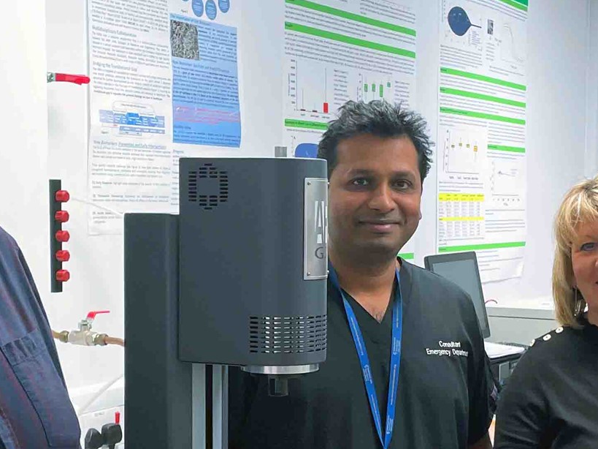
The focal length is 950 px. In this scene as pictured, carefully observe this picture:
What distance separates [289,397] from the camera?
5.10 feet

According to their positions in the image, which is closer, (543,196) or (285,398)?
(285,398)

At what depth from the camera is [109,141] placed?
7.82 ft

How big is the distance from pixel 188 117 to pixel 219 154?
17 cm

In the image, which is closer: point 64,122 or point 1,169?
point 1,169

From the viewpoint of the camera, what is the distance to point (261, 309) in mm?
1132

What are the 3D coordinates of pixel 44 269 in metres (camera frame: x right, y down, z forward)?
(-0.51, 0.09, 1.87)

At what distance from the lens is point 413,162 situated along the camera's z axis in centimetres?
174

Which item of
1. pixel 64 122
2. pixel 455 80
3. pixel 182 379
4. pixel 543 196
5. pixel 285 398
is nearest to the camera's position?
pixel 182 379

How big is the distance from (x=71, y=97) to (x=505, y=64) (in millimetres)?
2628

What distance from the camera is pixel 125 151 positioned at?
243cm

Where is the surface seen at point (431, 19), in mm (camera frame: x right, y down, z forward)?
(538, -830, 3843)

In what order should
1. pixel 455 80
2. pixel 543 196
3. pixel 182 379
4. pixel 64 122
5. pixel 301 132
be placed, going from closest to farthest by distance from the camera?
pixel 182 379, pixel 64 122, pixel 301 132, pixel 455 80, pixel 543 196

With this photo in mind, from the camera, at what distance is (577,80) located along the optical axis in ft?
16.8

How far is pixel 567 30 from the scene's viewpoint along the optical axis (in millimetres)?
4981

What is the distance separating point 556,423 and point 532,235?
3.09 meters

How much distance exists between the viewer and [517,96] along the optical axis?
14.7 ft

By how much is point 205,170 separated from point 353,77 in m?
2.28

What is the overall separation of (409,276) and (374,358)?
0.20 meters

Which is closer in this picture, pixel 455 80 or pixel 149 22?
pixel 149 22

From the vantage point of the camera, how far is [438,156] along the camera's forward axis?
12.9 ft

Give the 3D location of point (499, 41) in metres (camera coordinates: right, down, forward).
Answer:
(0.91, -0.83, 4.33)

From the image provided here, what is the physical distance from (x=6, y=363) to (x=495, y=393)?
3.81 feet
